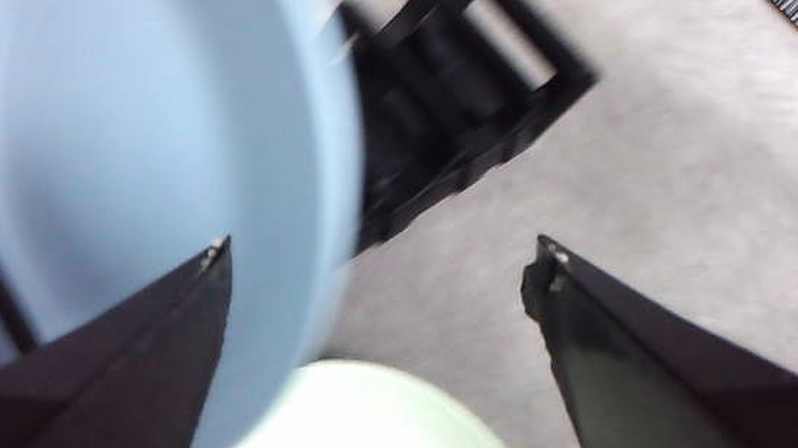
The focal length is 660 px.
Does the plate at (135, 90) lie left or right of the jaws?
left

what's the forward distance to the plate at (135, 90) from the fingertips along the gripper's pointing direction
about 11.1cm

